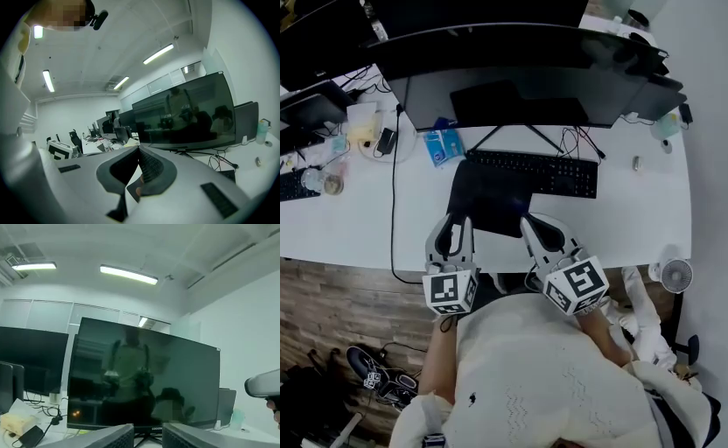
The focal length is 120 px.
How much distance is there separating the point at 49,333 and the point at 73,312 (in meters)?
2.484

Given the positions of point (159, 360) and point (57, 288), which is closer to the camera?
point (159, 360)

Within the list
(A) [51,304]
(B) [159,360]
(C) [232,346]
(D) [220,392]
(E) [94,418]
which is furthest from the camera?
(A) [51,304]

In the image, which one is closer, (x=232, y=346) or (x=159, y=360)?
(x=159, y=360)

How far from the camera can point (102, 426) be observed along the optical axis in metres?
0.292

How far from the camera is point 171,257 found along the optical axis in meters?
2.539

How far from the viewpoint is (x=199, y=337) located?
2.402 metres

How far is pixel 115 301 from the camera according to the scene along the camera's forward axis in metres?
3.115

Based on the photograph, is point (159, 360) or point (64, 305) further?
point (64, 305)

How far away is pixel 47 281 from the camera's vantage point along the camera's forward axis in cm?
279.0

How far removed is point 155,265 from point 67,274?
2.327 meters

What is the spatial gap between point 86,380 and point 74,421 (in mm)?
136

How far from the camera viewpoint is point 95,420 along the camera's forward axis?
29.5 cm

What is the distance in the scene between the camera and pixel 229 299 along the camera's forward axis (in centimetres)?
187.1

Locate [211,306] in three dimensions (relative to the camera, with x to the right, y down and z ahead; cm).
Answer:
(148.5, -69.3, 232.9)

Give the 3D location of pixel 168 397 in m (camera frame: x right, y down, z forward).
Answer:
(0.104, 0.218, 0.377)

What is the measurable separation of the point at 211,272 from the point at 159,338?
10.273ft

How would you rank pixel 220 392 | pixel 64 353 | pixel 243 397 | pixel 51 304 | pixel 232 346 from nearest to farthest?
pixel 220 392 → pixel 64 353 → pixel 243 397 → pixel 232 346 → pixel 51 304

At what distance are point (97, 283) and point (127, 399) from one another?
337.4 centimetres

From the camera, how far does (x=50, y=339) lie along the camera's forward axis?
2.111ft

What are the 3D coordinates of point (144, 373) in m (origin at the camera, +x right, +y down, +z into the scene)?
(0.014, 0.124, 0.384)

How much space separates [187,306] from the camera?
3372 millimetres

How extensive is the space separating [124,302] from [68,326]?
152.0 cm
